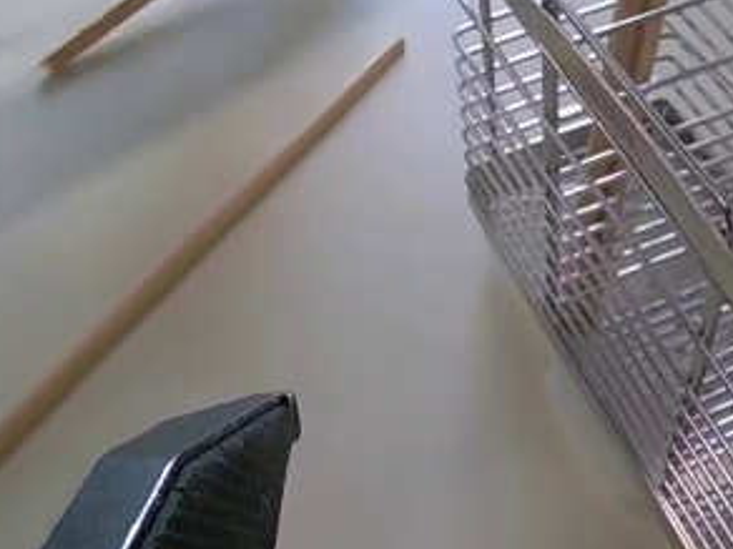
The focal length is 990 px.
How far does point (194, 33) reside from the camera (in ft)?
1.510

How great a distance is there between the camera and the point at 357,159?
0.405m

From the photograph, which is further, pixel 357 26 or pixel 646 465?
pixel 357 26

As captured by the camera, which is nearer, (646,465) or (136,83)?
(646,465)

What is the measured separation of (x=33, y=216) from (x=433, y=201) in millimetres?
155

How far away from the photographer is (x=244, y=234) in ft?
1.269

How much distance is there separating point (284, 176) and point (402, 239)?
0.058m

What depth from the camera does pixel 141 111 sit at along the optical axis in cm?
43.4

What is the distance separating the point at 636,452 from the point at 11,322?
226 mm

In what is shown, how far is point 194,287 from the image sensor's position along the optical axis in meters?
0.375

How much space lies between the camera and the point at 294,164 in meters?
0.406

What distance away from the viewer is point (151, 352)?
358 mm

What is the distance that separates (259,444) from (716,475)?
20.0 cm

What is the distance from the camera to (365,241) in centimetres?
37.9

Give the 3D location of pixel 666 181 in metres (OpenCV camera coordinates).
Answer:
(0.065, -0.020, 0.210)

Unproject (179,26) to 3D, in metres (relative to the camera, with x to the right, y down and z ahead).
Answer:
(-0.082, -0.110, 0.464)

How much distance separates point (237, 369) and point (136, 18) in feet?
0.647

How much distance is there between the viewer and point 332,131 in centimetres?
41.6

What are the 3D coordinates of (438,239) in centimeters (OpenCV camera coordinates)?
(2.8, -1.3, 37.7)

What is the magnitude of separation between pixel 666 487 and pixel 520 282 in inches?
3.78
